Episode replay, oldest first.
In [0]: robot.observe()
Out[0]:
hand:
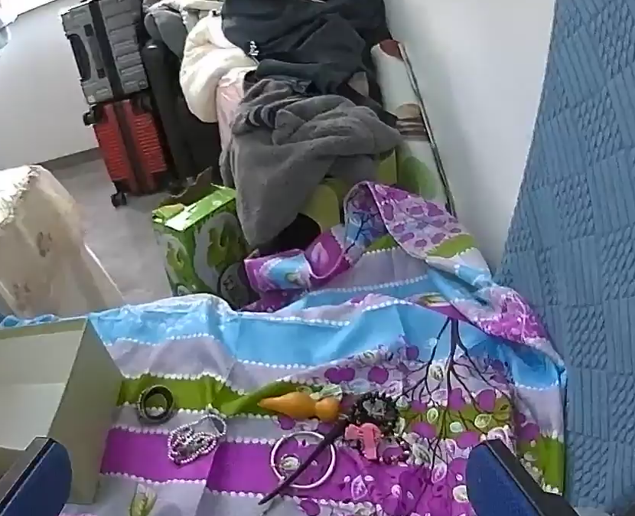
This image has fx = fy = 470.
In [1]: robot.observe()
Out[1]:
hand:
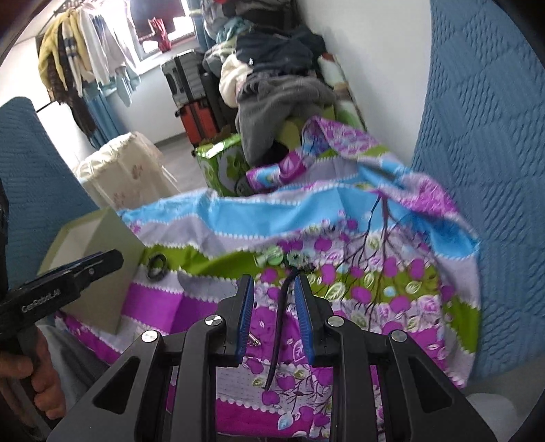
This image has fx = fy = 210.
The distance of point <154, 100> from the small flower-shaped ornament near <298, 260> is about 232.8 cm.
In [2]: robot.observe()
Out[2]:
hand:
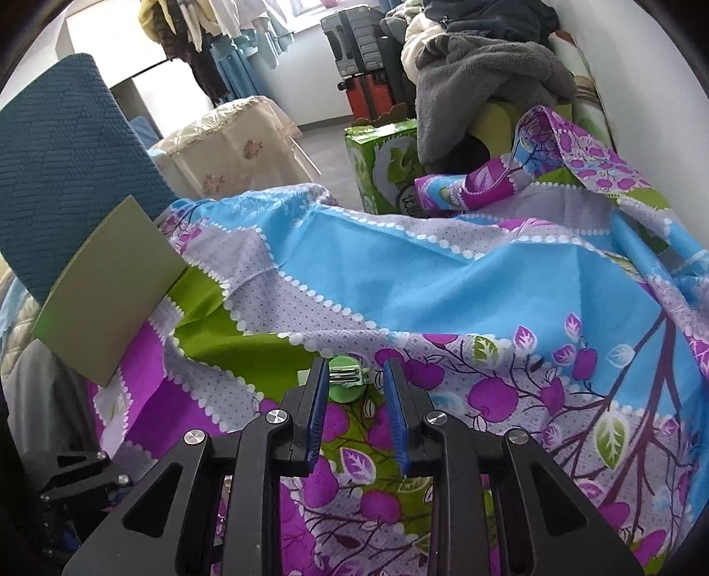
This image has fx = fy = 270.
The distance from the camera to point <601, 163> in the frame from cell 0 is 35.4 cm.
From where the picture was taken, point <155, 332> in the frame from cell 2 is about 21.0 cm away.
